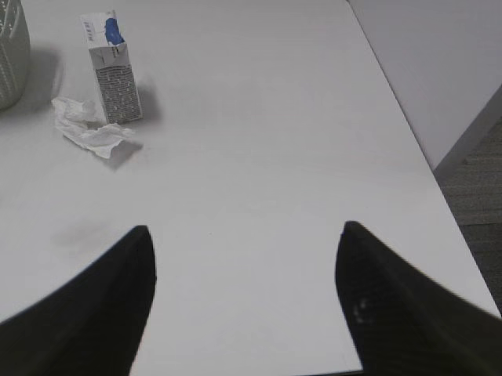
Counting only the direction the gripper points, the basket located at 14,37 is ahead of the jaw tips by 34.9 cm.
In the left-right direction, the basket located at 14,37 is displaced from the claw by 24.6 cm to the left.
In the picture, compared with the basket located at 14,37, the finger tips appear lower.
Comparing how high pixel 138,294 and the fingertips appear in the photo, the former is lower.
